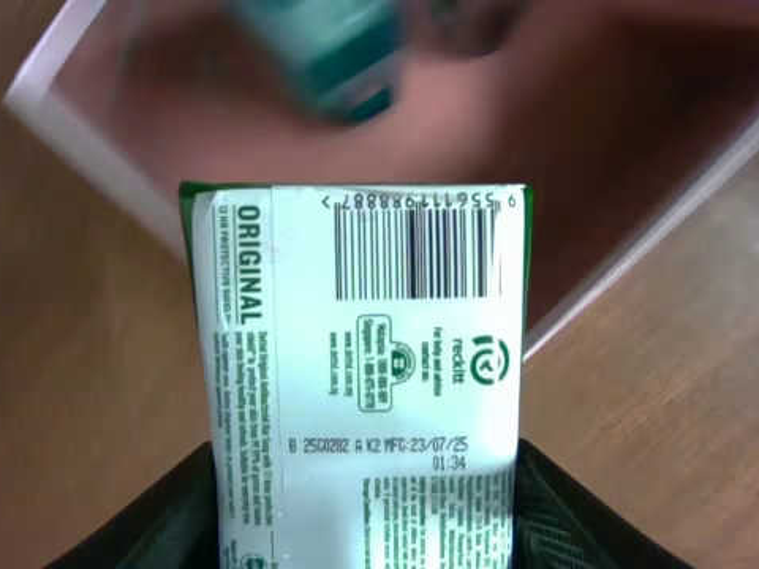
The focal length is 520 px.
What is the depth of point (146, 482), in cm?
30.3
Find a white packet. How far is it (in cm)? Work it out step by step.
Pixel: (359, 282)
Edge pixels: (206, 376), (519, 376)
Size in the image = 519 − 206 = 313 px
Real size ≈ 4.3 cm
Depth = focal length × real size ÷ size in the image = 520 × 4.3 ÷ 313 = 7.1 cm
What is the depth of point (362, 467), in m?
0.072
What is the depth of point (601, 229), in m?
0.204
